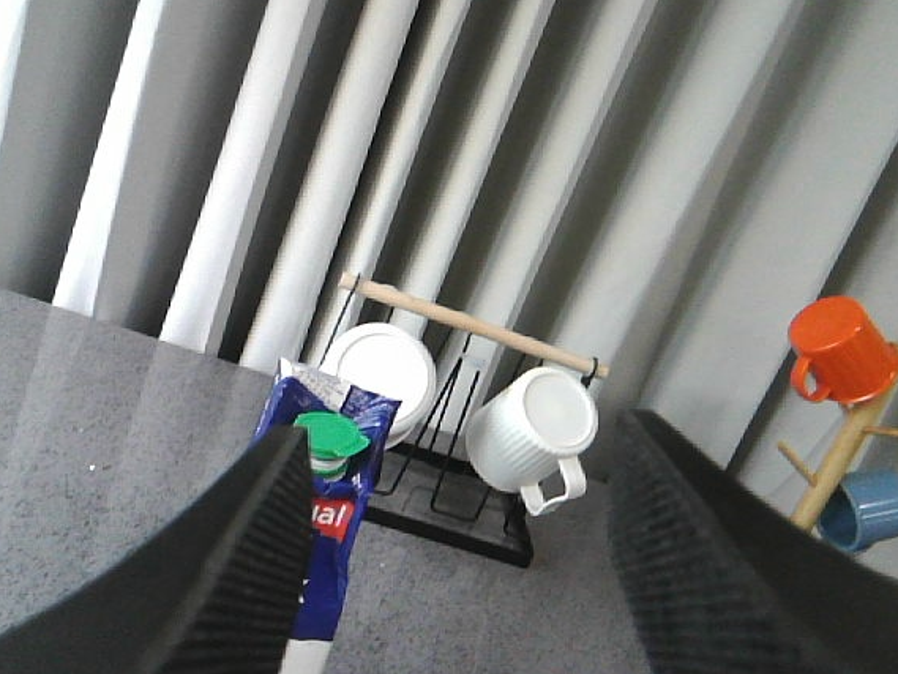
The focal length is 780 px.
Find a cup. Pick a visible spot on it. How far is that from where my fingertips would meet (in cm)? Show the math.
Where the fingertips would meet: at (472, 498), depth ≈ 11.6 cm
Cup: at (529, 434), depth ≈ 60.2 cm
Ahead = object depth - fingertip depth = 60.2 - 11.6 = 48.6 cm
Right of the fingertips ≈ 4.3 cm
Down from the fingertips ≈ 8.9 cm
Total distance = sqrt(ahead^2 + right^2 + down^2) = sqrt(48.6^2 + 4.3^2 + 8.9^2) = 49.6 cm
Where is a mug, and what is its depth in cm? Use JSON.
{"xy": [873, 507], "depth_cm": 73.2}
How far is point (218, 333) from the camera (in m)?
0.801
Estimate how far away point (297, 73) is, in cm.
73.2
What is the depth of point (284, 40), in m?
0.716
